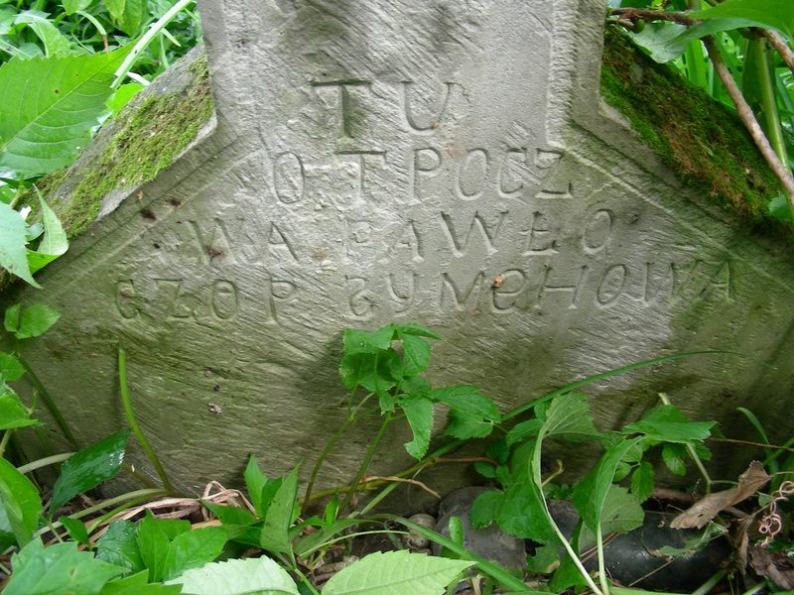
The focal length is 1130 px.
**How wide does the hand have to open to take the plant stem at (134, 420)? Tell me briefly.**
0.005 m, roughly.

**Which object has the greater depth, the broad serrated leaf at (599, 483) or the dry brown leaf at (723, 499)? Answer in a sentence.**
That would be the dry brown leaf.

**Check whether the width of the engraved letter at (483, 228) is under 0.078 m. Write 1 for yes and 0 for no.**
1

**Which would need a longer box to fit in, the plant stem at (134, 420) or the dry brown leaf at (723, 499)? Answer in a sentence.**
bigger is the plant stem

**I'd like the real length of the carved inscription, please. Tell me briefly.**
Best guess, 0.423 m.

